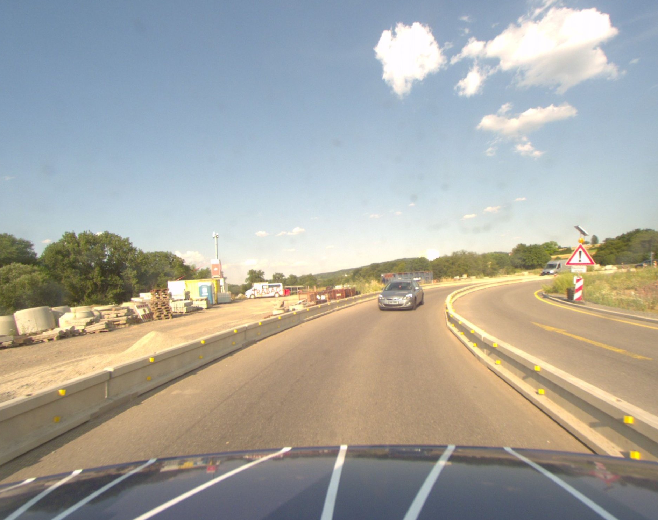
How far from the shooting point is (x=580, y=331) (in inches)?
335

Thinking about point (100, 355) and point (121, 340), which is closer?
point (100, 355)

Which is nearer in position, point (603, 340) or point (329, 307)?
point (603, 340)

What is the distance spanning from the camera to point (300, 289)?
174 ft

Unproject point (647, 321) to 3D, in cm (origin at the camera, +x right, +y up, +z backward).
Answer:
(953, -184, -892)

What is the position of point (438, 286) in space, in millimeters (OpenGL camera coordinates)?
(12452, -3022, -35183)

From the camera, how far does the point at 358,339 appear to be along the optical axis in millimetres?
8872

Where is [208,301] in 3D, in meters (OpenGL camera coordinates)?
(-9.98, -3.53, -26.85)

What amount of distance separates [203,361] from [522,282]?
4068 cm

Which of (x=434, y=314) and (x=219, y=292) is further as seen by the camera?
(x=219, y=292)

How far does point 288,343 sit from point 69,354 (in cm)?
658

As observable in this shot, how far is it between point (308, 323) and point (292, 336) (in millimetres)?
2731

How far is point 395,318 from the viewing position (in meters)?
12.9

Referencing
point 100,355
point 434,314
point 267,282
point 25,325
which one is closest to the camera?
point 100,355

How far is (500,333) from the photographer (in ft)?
28.6

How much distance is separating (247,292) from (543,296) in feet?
116

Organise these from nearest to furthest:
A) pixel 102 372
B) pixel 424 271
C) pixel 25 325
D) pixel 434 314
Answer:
pixel 102 372 → pixel 434 314 → pixel 25 325 → pixel 424 271

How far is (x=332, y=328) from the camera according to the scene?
429 inches

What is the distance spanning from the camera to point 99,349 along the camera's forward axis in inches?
395

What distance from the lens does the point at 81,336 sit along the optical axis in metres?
12.8

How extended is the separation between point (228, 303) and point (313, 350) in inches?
1082

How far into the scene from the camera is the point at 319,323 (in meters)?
12.4

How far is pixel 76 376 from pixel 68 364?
3.27 metres
